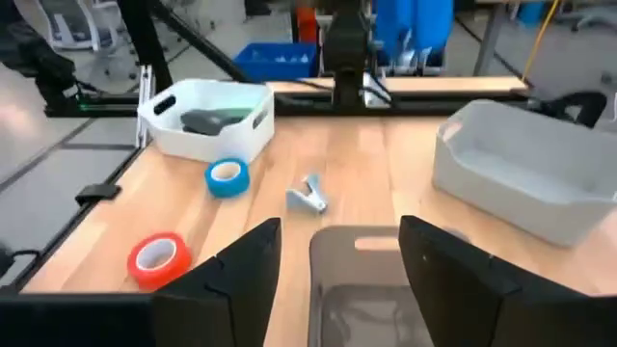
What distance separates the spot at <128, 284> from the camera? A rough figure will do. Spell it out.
Thirty-four centimetres.
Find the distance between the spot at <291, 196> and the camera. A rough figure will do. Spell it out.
Forty-two centimetres.
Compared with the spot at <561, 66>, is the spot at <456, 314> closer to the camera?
Yes.
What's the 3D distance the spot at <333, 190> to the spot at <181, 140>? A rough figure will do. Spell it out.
Twenty-five centimetres.
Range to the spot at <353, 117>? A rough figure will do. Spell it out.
Sixty centimetres.
